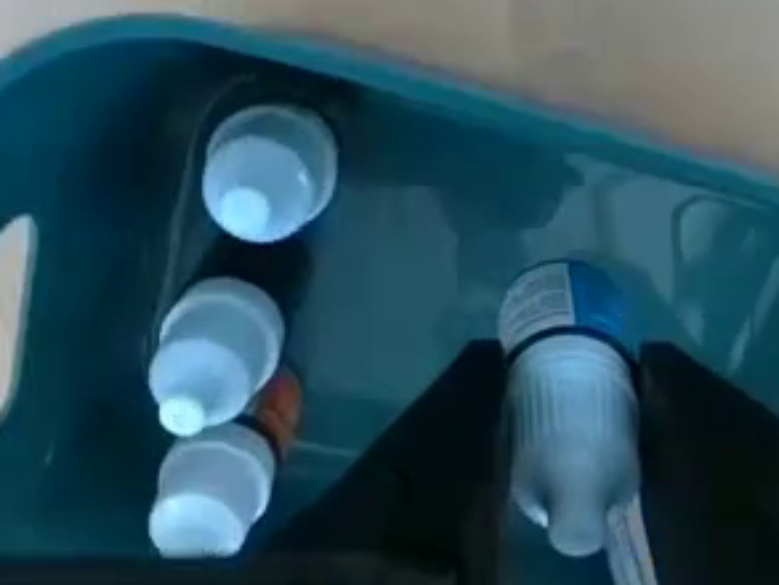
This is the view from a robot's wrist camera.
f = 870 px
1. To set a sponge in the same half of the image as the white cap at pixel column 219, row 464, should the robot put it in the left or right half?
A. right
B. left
B. left
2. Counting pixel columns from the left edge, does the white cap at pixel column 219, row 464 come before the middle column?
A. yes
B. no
A. yes
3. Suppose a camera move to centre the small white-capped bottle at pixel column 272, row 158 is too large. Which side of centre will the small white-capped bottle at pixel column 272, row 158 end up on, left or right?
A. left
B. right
B. right
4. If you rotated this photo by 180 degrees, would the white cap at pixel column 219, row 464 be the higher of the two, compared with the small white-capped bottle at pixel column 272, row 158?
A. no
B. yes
B. yes
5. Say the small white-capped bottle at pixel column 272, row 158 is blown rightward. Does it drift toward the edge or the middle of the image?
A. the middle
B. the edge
A. the middle
